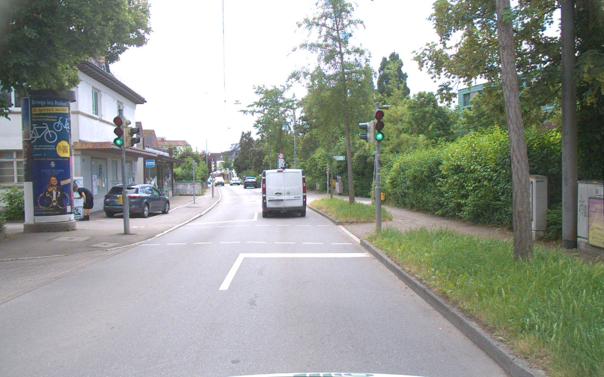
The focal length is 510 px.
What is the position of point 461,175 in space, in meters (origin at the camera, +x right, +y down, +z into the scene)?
(5.02, -0.32, 16.46)

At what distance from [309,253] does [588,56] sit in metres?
6.50

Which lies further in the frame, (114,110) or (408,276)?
(114,110)

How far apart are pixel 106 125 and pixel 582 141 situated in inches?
884

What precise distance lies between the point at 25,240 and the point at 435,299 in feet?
35.7

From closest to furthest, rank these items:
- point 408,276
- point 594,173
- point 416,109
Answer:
point 408,276 → point 594,173 → point 416,109

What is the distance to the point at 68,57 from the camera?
1190 centimetres

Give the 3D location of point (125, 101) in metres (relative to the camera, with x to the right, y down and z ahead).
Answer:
(-10.79, -4.78, 30.26)

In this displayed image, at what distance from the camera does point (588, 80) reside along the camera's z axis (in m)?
9.59

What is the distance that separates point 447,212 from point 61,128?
522 inches

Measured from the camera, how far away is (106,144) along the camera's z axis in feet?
73.3

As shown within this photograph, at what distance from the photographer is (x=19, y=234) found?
14.6 meters

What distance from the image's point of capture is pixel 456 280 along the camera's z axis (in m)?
6.65

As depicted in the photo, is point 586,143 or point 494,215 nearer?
point 586,143

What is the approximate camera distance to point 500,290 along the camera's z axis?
548cm

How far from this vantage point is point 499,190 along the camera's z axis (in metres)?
14.4

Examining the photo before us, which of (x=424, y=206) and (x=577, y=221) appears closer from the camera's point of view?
(x=577, y=221)

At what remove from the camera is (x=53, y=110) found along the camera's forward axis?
15196mm

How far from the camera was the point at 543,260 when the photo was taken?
256 inches

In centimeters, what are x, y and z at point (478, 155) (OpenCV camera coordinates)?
(526, -86, 1557)

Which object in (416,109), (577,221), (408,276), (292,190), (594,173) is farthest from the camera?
(416,109)

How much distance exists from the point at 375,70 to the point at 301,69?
327cm

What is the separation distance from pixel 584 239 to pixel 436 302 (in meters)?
5.57
